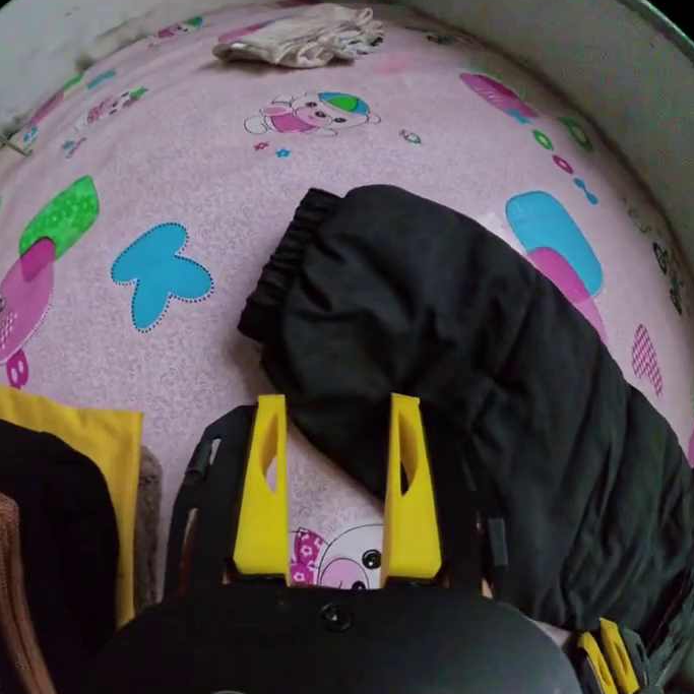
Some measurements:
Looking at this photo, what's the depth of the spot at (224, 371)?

5.8 in

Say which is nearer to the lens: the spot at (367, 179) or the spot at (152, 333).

the spot at (152, 333)

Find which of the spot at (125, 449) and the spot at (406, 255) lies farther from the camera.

the spot at (406, 255)

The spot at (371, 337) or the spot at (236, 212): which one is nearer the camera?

the spot at (371, 337)

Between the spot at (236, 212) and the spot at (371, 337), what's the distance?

5.1 in

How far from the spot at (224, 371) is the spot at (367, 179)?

6.5 in

